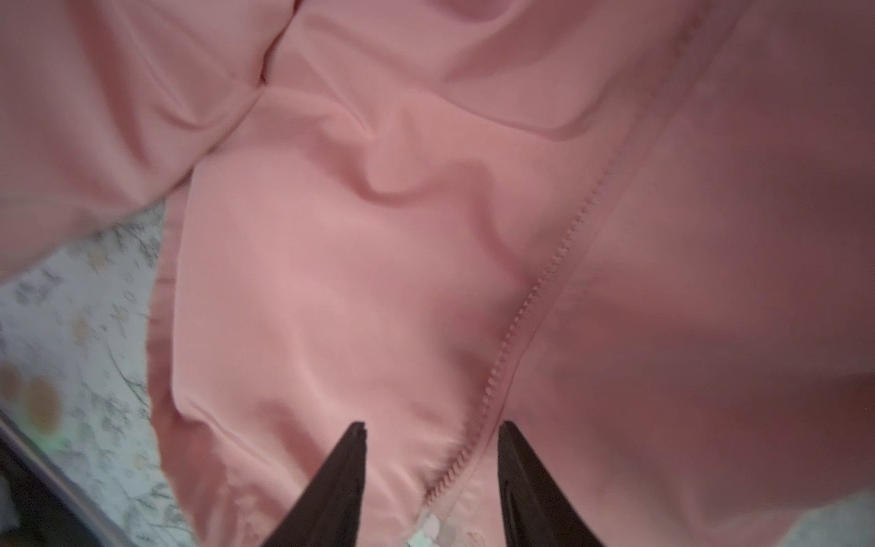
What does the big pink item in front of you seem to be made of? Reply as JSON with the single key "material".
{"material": "fabric"}
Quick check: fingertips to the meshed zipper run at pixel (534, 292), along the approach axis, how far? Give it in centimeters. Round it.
Approx. 4 centimeters
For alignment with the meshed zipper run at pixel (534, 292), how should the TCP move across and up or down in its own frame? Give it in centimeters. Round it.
4 centimeters right / 2 centimeters up
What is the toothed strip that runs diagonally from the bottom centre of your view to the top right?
A zipper
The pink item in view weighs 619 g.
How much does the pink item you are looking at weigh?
The pink item weighs 619 g.
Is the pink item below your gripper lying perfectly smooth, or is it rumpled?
Rumpled, with loose folds
